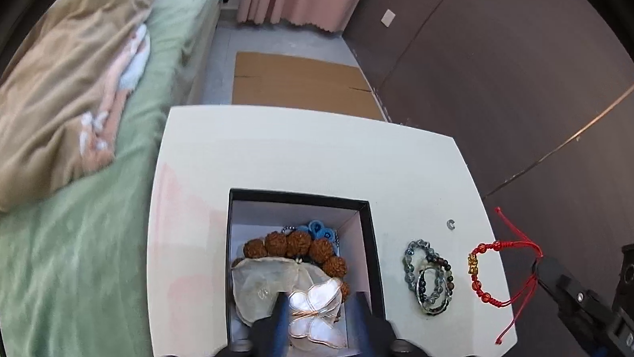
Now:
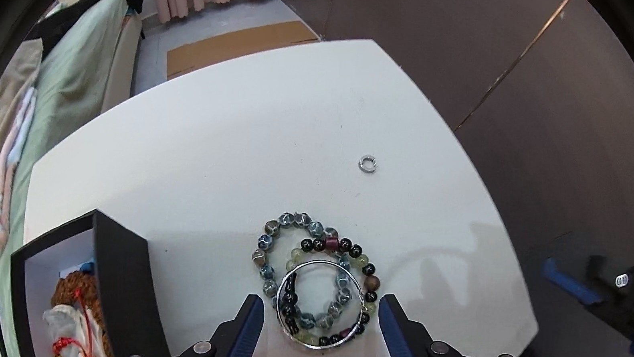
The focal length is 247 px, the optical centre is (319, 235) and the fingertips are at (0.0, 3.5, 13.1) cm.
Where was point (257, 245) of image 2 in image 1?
[405, 252]
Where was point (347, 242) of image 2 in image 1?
[446, 262]
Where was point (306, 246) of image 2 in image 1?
[429, 259]
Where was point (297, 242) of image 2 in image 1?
[423, 255]
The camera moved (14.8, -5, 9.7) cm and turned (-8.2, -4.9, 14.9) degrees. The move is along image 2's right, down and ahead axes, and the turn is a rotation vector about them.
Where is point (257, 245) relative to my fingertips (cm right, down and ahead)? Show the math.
In image 1: (405, 252)
Lens distortion: small
With the camera's turn undone = (405, 252) rotated by (8.2, 4.9, -14.9) degrees = (427, 190)
Disparity in x = 427 - 257 = 170 px
Pixels from centre = 427 - 319 = 108 px
Depth = (focal length * move right - pixels from centre * move ahead) / disparity = (247 * 14.8 - 108 * 9.7) / 170 = (3655.6 - 1047.6) / 170 = 2608 / 170 = 15.3 cm
Right of the camera = (x - centre x) * depth / focal length = (257 - 319) * 15.3 / 247 = -3.8 cm
Down from the camera = (y - centre y) * depth / focal length = (245 - 235) * 15.3 / 247 = 0.6 cm
From the fingertips = (right, down, depth) - fingertips = (-3.8, 0.6, 15.3) - (0.0, 3.5, 13.1) = (-3.8, -2.9, 2.2) cm
If I closed now, would that point be between the fingertips? no
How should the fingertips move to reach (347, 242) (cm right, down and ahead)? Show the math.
In image 1: (446, 262)
Lens distortion: too large to triangulate
Depth by eye: about 14.5 cm
Right of the camera = (x - centre x) * depth / focal length = (347 - 319) * 14.5 / 247 = 1.6 cm
Down from the camera = (y - centre y) * depth / focal length = (242 - 235) * 14.5 / 247 = 0.4 cm
From the fingertips = (right, down, depth) - fingertips = (1.6, 0.4, 14.5) - (0.0, 3.5, 13.1) = (1.6, -3.1, 1.4) cm
If I closed now, would that point be between the fingertips? no
